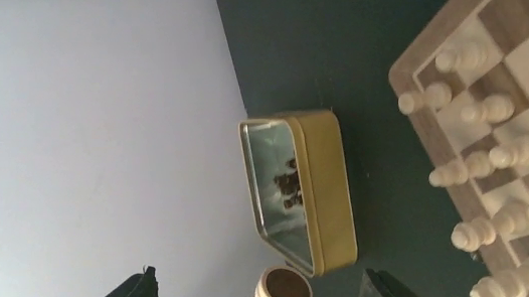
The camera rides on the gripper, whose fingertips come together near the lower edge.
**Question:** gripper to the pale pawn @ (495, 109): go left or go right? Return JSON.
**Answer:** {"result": "right"}

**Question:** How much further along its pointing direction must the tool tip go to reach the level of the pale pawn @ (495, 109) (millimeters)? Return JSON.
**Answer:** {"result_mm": 136}

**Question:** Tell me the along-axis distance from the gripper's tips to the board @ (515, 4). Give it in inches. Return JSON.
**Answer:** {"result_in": 5.8}

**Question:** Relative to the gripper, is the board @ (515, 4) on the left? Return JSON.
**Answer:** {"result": false}

